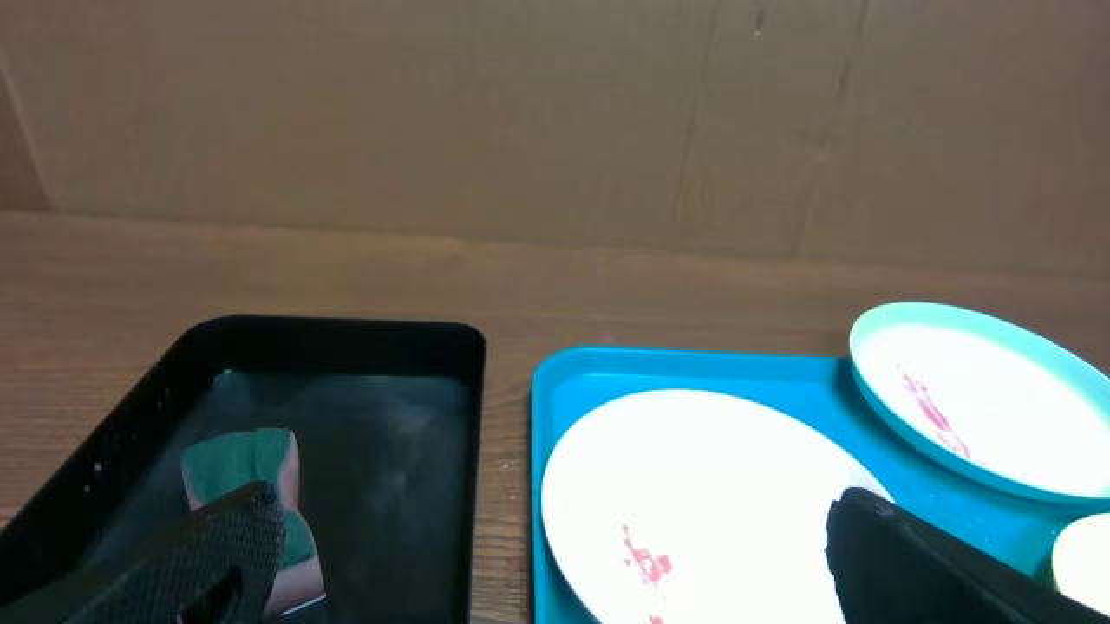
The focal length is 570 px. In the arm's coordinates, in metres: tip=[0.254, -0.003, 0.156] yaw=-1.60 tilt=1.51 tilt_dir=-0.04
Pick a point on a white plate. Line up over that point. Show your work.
White plate: pixel (696, 482)
Spot straight below the gripper: below the image
Offset right in the image ≈ 0.094 m
Offset up in the image ≈ 0.164 m
Image right, in the arm's axes = (cos(yaw), sin(yaw)) = (cos(-1.60), sin(-1.60)) = (-0.029, -1.000)
Image up, in the arm's axes = (-sin(yaw), cos(yaw)) = (1.000, -0.029)
Move = offset right * image right + offset up * image up = 0.094 * (-0.029, -1.000) + 0.164 * (1.000, -0.029) = (0.161, -0.099) m
Target = tip + move = (0.254, -0.003) + (0.161, -0.099) = (0.415, -0.102) m
Distance to move = sqrt(0.161^2 + (-0.099)^2) = 0.189 m
Lined up before the move (within 0.02 m)? 0.189 >= 0.02, so no
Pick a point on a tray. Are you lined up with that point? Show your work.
Tray: pixel (1008, 526)
Spot straight below the gripper: below the image
Offset right in the image ≈ 0.271 m
Offset up in the image ≈ 0.147 m
Image right, in the arm's axes = (cos(yaw), sin(yaw)) = (cos(-1.60), sin(-1.60)) = (-0.029, -1.000)
Image up, in the arm's axes = (-sin(yaw), cos(yaw)) = (1.000, -0.029)
Move = offset right * image right + offset up * image up = 0.271 * (-0.029, -1.000) + 0.147 * (1.000, -0.029) = (0.139, -0.275) m
Target = tip + move = (0.254, -0.003) + (0.139, -0.275) = (0.393, -0.278) m
Distance to move = sqrt(0.139^2 + (-0.275)^2) = 0.308 m
Lined up (within 0.02 m)? 0.308 >= 0.02, so no
